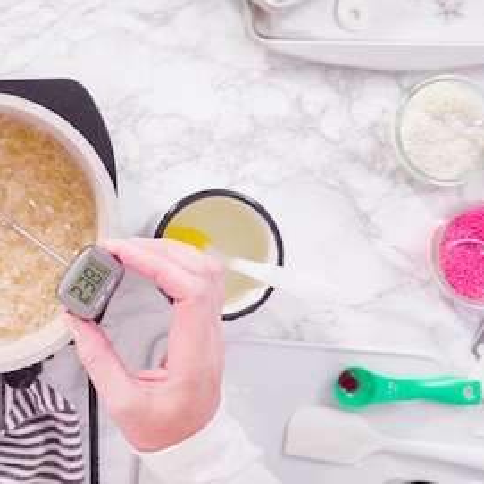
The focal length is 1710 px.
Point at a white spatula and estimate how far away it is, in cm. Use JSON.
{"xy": [367, 442], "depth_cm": 118.6}
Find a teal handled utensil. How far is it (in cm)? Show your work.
Pixel: (402, 390)
Edge pixels: (334, 386), (481, 392)
Apparent size = sqrt((481 - 334)**2 + (392 - 386)**2) = 147 px
Real size ~ 10.1 cm
Distance from the camera = focal length * real size / apparent size = 1710 * 10.1 / 147 = 117.5 cm
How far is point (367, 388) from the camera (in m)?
1.179
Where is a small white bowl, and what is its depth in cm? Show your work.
Pixel: (233, 240)
Edge pixels: (202, 191), (267, 299)
Apparent size = sqrt((267 - 202)**2 + (299 - 191)**2) = 126 px
Real size ~ 8.5 cm
Distance from the camera = focal length * real size / apparent size = 1710 * 8.5 / 126 = 115.4 cm
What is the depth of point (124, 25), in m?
1.179
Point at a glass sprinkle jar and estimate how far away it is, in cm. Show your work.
Pixel: (445, 131)
Edge pixels: (442, 75), (447, 184)
Apparent size = sqrt((447 - 442)**2 + (184 - 75)**2) = 109 px
Real size ~ 7.5 cm
Distance from the camera = focal length * real size / apparent size = 1710 * 7.5 / 109 = 117.7 cm
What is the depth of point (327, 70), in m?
1.189
